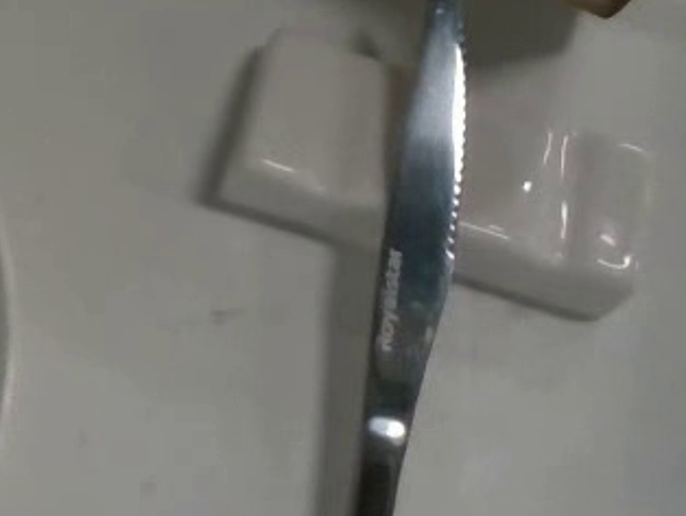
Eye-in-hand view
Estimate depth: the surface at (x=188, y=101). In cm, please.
33.1 cm
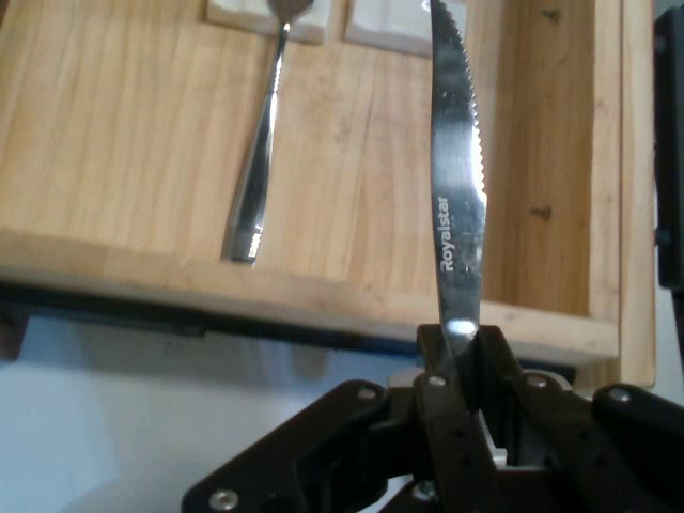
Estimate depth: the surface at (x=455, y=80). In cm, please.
18.5 cm
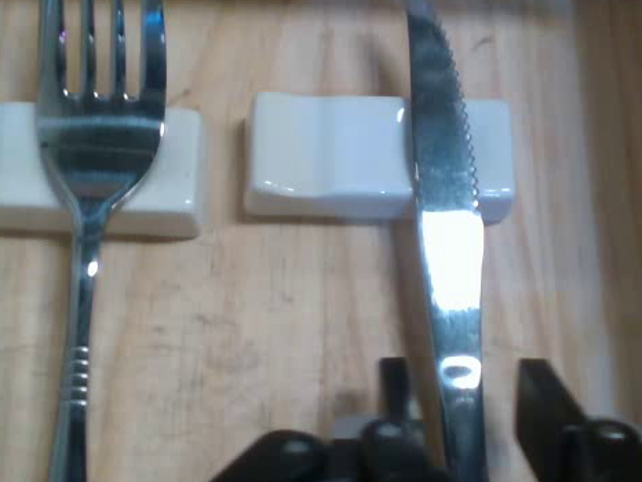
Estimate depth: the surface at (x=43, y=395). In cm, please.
21.4 cm
